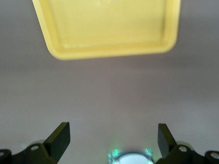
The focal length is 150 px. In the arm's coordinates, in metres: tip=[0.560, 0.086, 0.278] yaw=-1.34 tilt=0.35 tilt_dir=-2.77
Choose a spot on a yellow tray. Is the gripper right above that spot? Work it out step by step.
Yellow tray: at (104, 16)
Where the gripper would land: (115, 49)
Offset right in the picture ≈ -0.023 m
Offset up in the picture ≈ 0.083 m
Picture right, in the arm's axes = (cos(yaw), sin(yaw)) = (cos(-1.34), sin(-1.34)) = (0.229, -0.973)
Picture up, in the arm's axes = (-sin(yaw), cos(yaw)) = (0.973, 0.229)
Move = offset right × picture right + offset up × picture up = -0.023 × (0.229, -0.973) + 0.083 × (0.973, 0.229) = (0.075, 0.041) m
Target = tip + move = (0.560, 0.086) + (0.075, 0.041) = (0.635, 0.127) m
Length of the move = √(0.075² + 0.041²) = 0.085 m
Lined up (within 0.02 m)? 0.085 ≥ 0.02, so no
